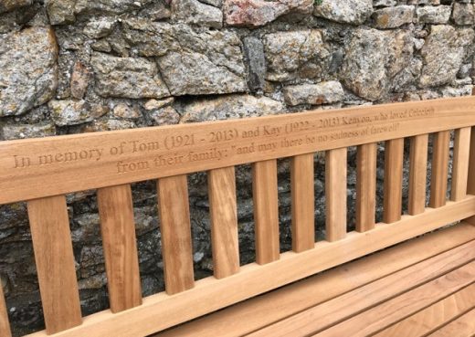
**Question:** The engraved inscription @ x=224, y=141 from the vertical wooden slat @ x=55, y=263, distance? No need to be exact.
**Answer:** 44cm

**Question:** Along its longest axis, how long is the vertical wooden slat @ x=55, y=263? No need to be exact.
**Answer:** 26cm

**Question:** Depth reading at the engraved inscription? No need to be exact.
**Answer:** 153cm

